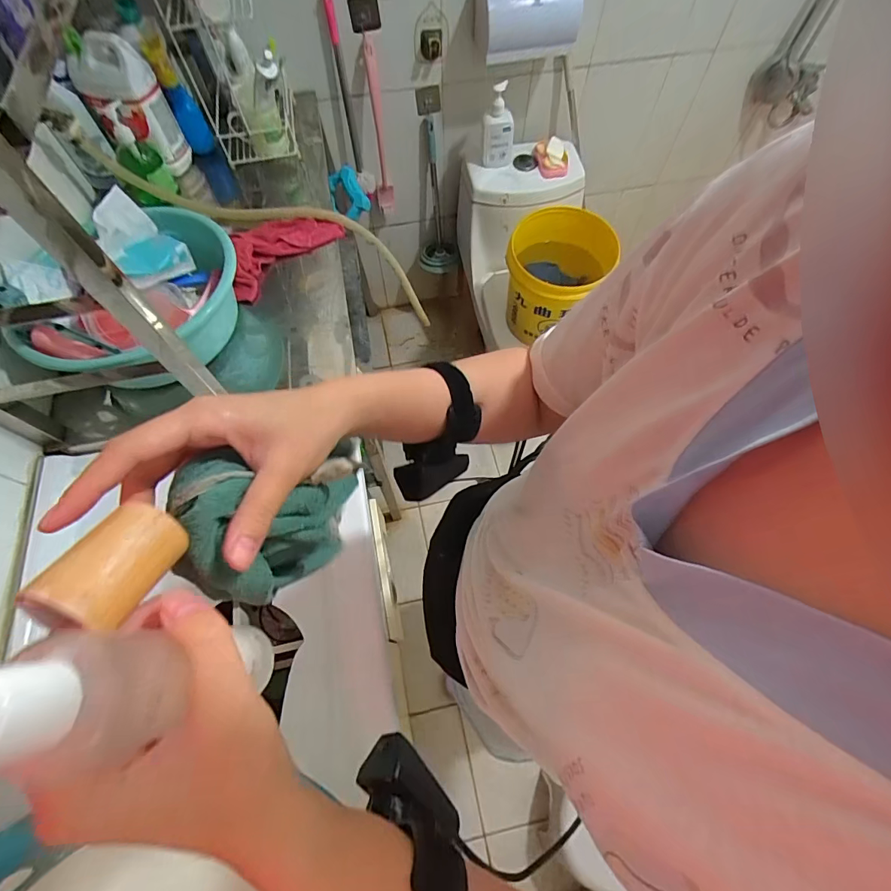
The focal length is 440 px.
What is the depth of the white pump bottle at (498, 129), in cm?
119.5
